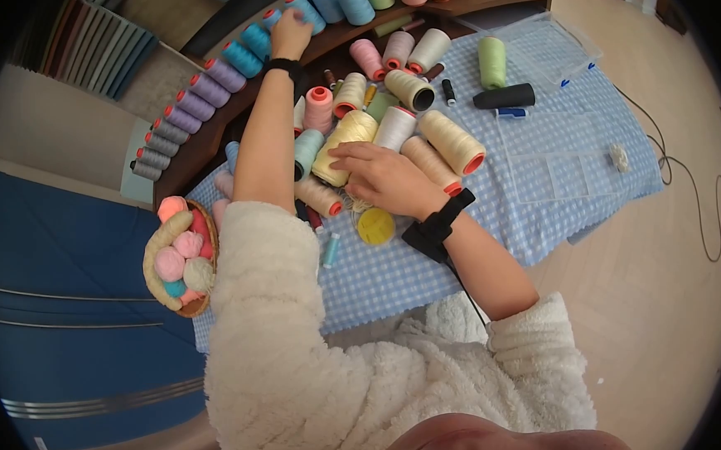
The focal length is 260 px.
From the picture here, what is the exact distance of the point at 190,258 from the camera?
46.2 centimetres

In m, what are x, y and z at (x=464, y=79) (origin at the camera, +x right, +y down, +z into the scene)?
(0.197, -0.277, 0.398)

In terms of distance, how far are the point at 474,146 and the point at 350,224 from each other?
238 mm

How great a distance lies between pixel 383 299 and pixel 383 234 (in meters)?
0.10

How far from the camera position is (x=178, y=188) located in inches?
21.05

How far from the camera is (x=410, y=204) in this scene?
31.8 cm

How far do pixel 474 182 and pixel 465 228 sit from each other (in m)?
0.11

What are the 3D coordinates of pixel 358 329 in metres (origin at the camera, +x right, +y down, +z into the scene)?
(-0.004, 0.251, 0.579)

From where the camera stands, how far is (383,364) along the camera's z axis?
0.803ft

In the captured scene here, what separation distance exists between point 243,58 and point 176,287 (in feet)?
1.73

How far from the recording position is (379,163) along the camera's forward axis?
32.6 centimetres

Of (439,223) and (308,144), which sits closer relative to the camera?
(439,223)

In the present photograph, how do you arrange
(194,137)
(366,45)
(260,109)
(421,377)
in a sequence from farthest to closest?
(194,137) > (366,45) > (260,109) > (421,377)

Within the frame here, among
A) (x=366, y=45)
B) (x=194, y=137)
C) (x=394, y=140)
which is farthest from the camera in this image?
(x=194, y=137)

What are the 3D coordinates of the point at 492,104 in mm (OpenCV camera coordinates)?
(232, -214, 368)

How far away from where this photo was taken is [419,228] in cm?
34.3

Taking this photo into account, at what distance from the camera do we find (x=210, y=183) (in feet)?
1.97

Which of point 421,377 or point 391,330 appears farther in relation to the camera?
point 391,330

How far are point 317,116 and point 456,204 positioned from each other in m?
0.28

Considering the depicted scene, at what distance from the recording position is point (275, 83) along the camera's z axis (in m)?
0.30

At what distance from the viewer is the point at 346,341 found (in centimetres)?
58.8

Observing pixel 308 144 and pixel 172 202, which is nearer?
pixel 308 144

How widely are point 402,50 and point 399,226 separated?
1.107 ft
